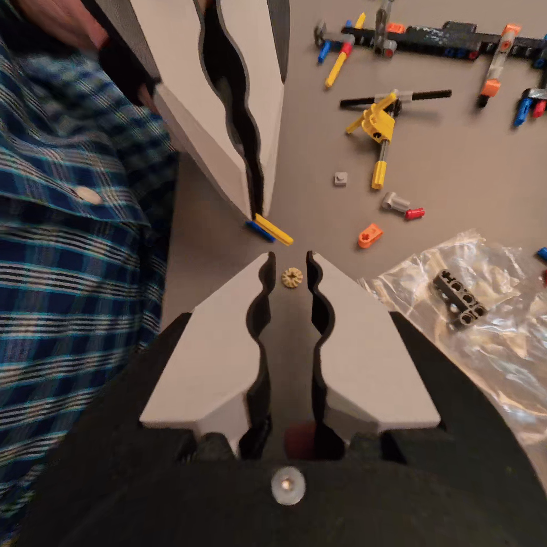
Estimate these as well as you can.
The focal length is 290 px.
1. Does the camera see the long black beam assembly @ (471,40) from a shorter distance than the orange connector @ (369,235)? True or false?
False.
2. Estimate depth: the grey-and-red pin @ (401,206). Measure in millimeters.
174 millimeters, roughly.
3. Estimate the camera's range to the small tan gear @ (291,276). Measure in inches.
It's roughly 7.3 inches from the lens.
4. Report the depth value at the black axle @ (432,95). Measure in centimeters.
Depth: 18.7 centimeters.
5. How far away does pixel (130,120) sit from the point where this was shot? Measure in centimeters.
The camera is 29.1 centimeters from pixel (130,120).
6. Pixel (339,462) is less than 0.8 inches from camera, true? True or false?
False.
